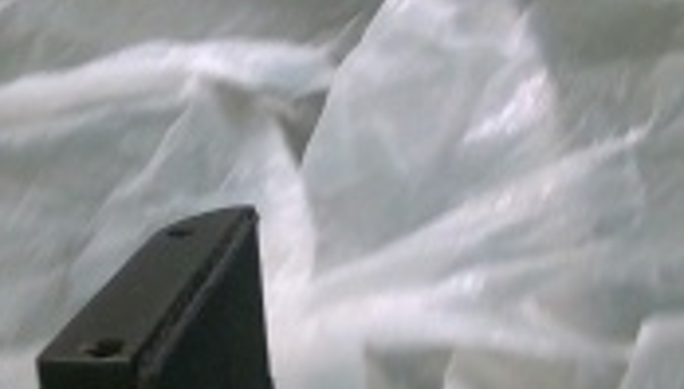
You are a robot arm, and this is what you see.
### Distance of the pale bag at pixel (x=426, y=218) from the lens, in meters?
0.224m.

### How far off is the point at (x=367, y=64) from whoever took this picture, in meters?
0.235m.

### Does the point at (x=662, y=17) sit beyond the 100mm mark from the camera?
Yes.

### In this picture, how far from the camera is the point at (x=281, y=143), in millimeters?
242mm.

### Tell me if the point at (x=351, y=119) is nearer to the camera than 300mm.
Yes.

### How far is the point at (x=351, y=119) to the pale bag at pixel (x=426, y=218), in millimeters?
34mm.

